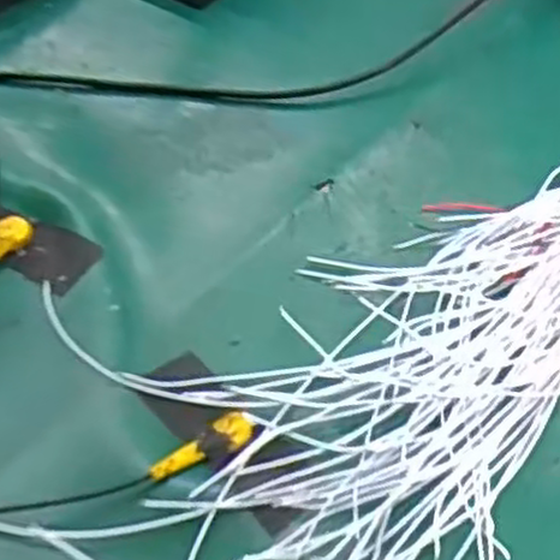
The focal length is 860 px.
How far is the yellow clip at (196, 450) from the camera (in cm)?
33.4
